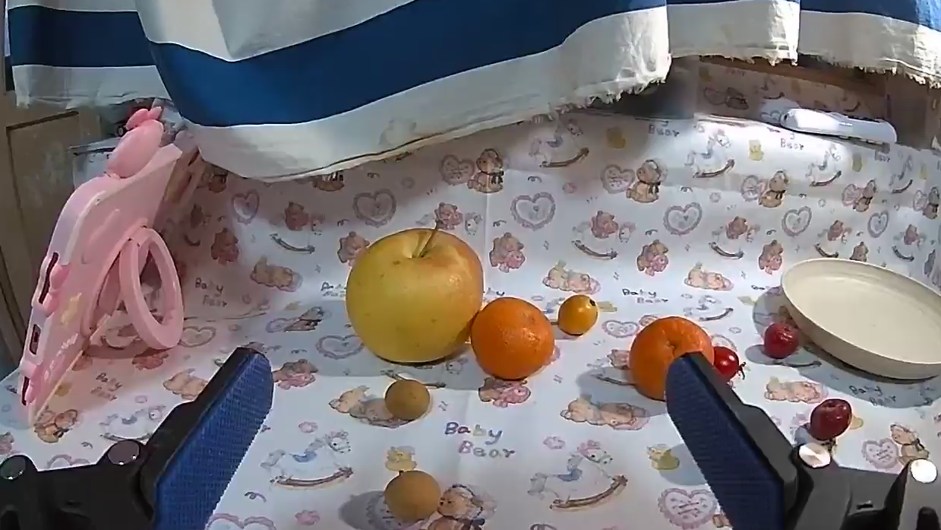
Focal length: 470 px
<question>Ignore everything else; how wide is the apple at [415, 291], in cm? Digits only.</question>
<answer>8.3</answer>
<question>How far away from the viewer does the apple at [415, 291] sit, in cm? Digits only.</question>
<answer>26.0</answer>
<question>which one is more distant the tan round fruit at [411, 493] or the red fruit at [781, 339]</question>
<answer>red fruit</answer>
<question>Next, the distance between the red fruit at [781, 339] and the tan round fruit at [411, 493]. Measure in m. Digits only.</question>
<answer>0.258</answer>
